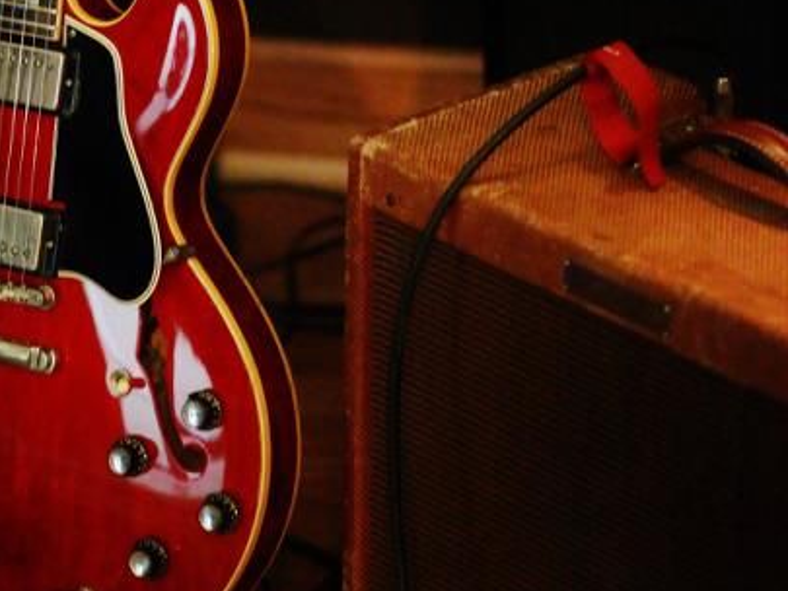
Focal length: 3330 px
Operator: Give me the range from the camera to the chrome pickup cover seen at (4, 234). (in m)
Robot: 2.15 m
Operator: Tell me how far into the scene the black pickguard sits, measured from the camera. (in m)
Robot: 2.12 m
Operator: From where this photo was taken, how far away is the red electric guitar seen at (45, 172)? (in m)
Robot: 2.14 m
Operator: The point at (676, 160) and the point at (357, 90): which of them is farther from the lens?
Robot: the point at (357, 90)
